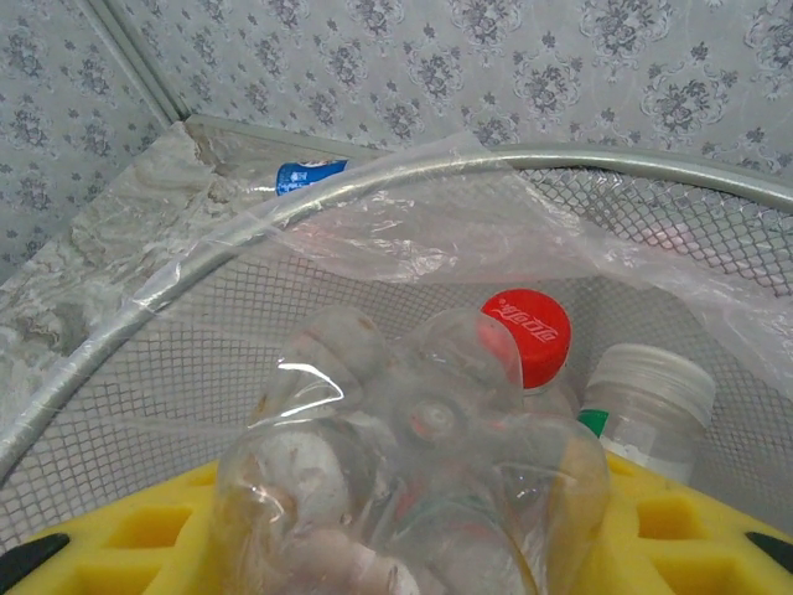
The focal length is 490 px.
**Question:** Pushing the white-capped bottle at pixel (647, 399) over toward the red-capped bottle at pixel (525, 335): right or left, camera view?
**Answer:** left

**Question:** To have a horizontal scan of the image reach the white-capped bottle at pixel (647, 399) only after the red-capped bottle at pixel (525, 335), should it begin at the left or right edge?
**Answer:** left

